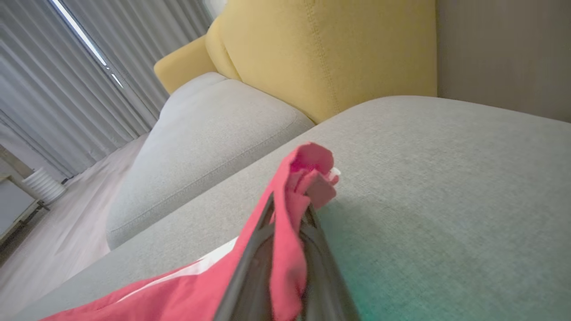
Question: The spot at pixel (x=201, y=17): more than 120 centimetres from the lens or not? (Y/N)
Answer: Y

